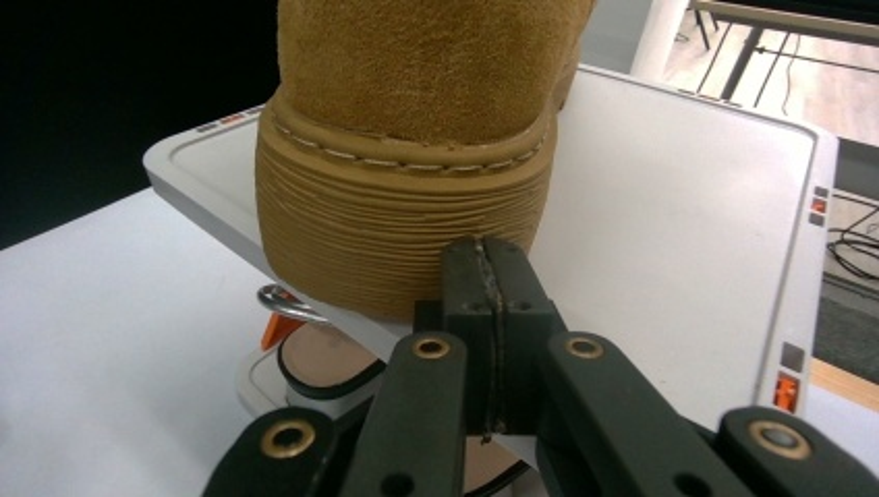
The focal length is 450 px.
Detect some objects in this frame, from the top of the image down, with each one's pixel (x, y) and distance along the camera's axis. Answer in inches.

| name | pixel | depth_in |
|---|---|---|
| brown suede boot | [394, 131] | 4.2 |
| white plastic board | [681, 230] | 6.3 |
| shiny metal object | [274, 297] | 9.4 |

